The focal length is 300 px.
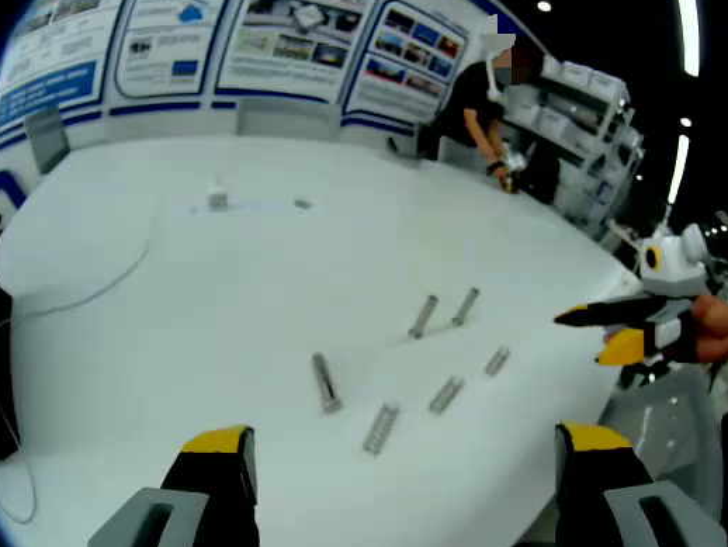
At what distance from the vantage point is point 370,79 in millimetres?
2004

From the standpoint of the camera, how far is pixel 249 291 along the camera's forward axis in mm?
332

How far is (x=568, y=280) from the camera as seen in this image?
655 millimetres

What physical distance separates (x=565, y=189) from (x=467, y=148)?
119.7cm

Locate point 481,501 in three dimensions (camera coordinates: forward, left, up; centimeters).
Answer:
(18.6, -9.4, -19.5)

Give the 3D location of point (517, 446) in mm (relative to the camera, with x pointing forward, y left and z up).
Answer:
(238, -153, -177)

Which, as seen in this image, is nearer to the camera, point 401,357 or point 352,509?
point 352,509

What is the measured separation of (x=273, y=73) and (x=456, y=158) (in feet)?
4.511

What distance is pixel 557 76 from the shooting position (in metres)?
1.634

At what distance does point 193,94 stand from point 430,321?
81.56 inches

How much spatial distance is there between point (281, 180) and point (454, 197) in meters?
0.557

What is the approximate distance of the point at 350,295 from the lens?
14.72 inches

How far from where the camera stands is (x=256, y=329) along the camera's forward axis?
0.951ft

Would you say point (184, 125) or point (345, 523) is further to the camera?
point (184, 125)

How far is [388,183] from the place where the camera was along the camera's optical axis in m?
0.826

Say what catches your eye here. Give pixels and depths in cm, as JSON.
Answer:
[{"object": "standing person", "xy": [481, 103], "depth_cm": 127.9}]

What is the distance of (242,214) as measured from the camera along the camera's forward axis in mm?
469

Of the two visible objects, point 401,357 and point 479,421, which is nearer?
point 479,421
